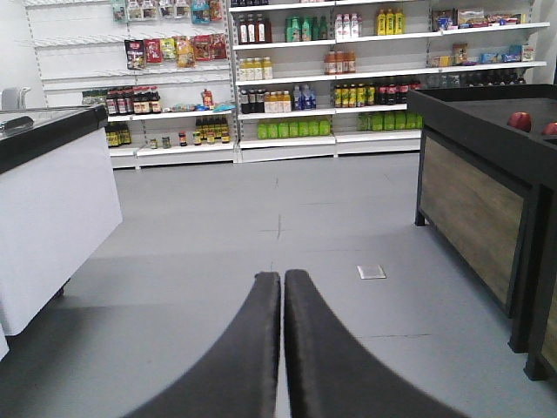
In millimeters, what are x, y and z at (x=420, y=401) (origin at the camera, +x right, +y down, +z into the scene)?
(21, 30, 63)

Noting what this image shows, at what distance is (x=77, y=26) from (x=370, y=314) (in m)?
3.760

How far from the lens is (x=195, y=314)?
5.863 feet

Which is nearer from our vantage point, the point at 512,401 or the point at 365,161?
the point at 512,401

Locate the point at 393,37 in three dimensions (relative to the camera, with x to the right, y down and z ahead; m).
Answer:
(1.017, -1.381, 3.755)

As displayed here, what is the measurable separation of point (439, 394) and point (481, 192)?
0.751 meters

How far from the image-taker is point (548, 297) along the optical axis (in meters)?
1.238

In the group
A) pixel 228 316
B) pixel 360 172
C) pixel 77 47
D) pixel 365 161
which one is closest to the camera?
pixel 228 316

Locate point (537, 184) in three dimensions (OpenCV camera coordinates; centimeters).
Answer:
(73.2, -3.3, 121.6)

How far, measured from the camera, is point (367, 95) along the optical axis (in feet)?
13.043

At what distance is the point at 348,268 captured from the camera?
2.065m

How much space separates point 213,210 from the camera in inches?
114.50

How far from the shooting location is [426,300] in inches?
69.91

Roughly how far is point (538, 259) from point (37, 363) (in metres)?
1.739

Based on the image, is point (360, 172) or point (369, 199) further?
point (360, 172)

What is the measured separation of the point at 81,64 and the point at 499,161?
3.925 m

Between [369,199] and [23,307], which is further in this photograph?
[369,199]

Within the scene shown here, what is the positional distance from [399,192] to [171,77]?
2.438 m

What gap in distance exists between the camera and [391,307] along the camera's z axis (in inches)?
68.74

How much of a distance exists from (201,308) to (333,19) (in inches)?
120.65

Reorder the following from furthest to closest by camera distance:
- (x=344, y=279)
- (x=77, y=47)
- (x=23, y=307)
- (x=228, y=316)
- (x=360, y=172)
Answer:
(x=77, y=47) → (x=360, y=172) → (x=344, y=279) → (x=228, y=316) → (x=23, y=307)

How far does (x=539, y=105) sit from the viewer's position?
2.039 metres

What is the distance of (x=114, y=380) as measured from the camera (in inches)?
57.76
